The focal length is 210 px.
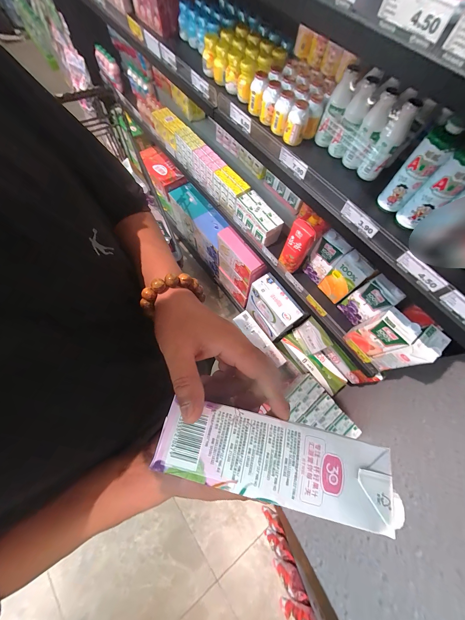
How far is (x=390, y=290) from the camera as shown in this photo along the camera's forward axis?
0.592 metres

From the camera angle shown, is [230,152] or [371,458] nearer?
[371,458]

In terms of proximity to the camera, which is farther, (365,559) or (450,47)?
(365,559)

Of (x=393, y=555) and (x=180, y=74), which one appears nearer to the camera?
(x=393, y=555)

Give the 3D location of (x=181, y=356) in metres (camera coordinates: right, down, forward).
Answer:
(-0.045, 0.041, 0.191)

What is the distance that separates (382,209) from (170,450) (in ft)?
2.018

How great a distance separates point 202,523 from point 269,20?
6.299ft

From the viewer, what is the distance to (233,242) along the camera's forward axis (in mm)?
1015

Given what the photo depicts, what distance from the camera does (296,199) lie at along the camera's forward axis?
0.769 meters

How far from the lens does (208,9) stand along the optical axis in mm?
667

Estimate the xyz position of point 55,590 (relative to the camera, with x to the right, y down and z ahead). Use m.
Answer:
(-0.777, 1.228, 0.941)

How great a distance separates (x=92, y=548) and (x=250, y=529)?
0.750m

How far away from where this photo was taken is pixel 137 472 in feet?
0.812

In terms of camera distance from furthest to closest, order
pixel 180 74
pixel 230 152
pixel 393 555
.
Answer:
1. pixel 230 152
2. pixel 180 74
3. pixel 393 555

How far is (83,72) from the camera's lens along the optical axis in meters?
1.094

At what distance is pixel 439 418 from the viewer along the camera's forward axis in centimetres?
59.5

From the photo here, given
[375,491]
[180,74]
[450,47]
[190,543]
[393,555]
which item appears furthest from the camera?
[190,543]

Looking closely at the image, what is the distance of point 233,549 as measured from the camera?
996 millimetres

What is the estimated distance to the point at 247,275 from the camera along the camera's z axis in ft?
3.296

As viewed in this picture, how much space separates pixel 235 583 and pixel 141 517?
1.729ft

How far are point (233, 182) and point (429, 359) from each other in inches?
32.86

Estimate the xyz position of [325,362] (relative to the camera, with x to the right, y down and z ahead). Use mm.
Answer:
(456, 259, 1053)

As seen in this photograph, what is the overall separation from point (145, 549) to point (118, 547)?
0.422 feet
